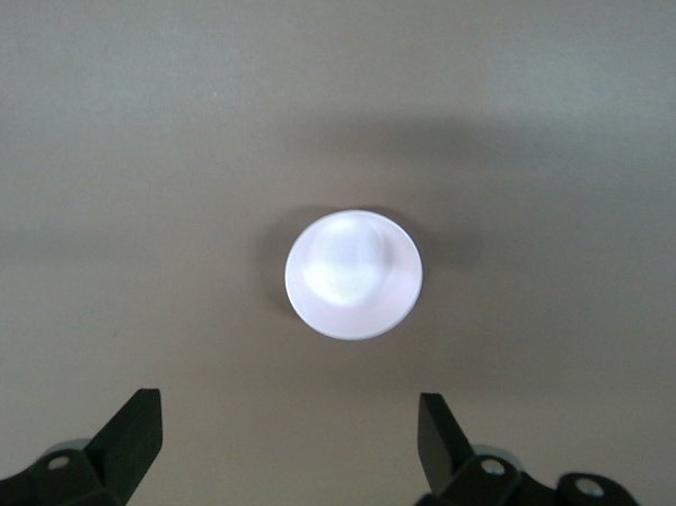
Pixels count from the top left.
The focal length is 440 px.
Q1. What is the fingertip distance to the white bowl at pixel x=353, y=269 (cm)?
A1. 26.0 cm

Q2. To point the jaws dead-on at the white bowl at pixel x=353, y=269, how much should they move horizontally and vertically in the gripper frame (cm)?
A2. 4.3 cm to the right; 2.4 cm up

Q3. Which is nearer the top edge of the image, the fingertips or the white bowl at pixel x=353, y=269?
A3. the white bowl at pixel x=353, y=269

